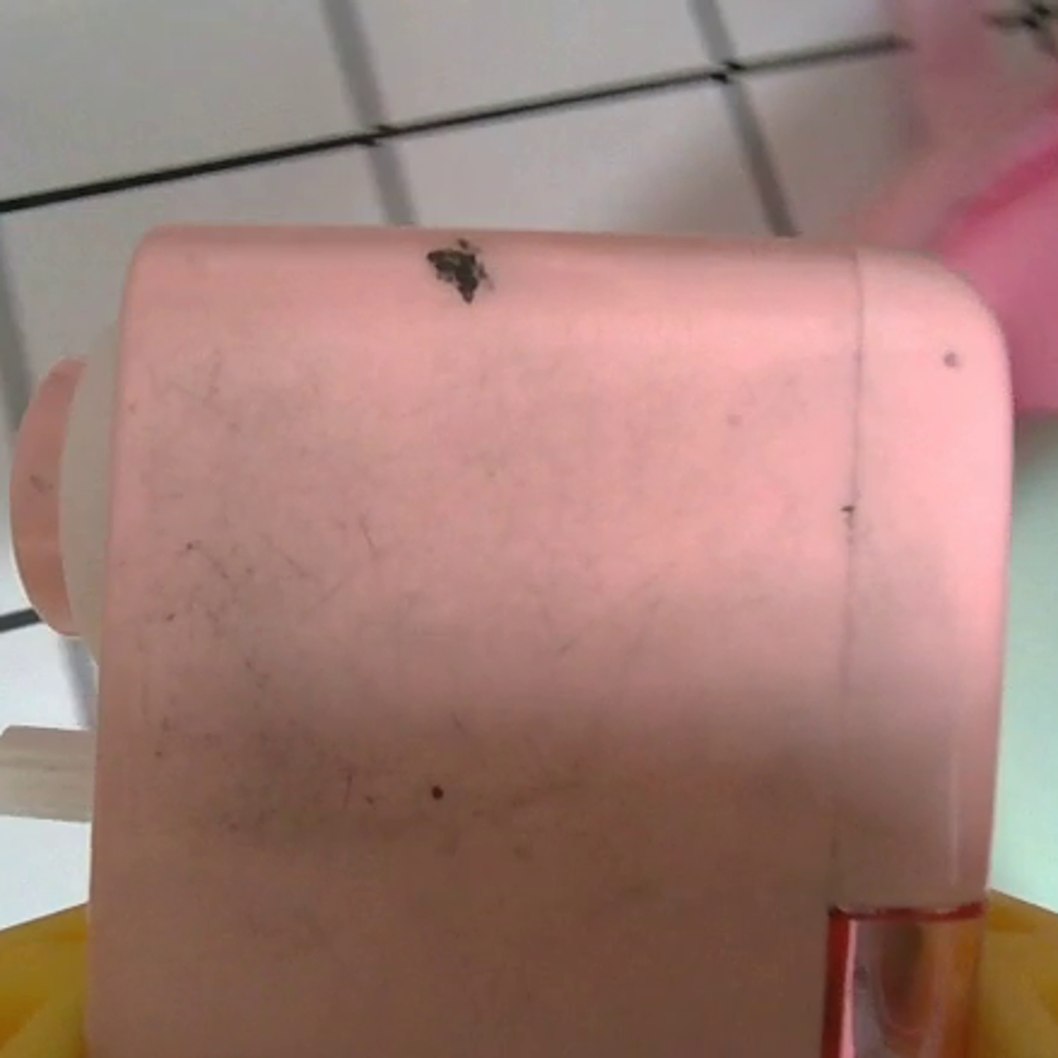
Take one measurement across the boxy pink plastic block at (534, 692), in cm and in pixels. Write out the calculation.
True span ~ 6.2 cm
Opposite edges: (100, 692), (1001, 692)
Span in the image = 1001 - 100 = 901 px
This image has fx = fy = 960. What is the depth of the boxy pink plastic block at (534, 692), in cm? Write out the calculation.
Distance from the camera = focal length * true span / span in the image = 960 * 6.2 / 901 = 6.6 cm
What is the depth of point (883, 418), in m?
0.065
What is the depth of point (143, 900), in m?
0.063
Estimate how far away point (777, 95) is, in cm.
26.2
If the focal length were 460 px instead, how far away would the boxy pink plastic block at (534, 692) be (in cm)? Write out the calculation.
Distance from the camera = focal length * true span / span in the image = 460 * 6.2 / 901 = 3.2 cm
